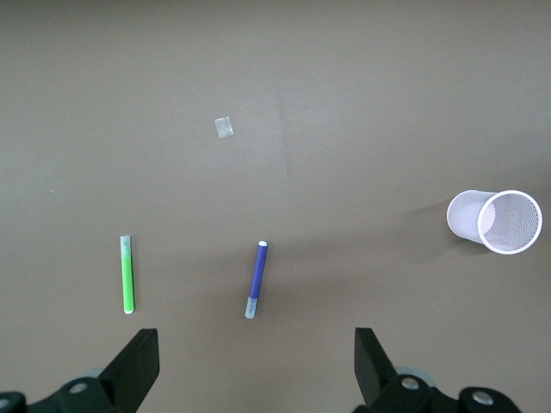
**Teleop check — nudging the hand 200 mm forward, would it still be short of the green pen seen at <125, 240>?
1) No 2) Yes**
2)

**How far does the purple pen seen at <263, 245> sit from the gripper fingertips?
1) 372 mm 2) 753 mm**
1)

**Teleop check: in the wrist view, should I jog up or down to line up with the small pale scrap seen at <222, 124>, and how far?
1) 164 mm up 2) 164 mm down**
1)

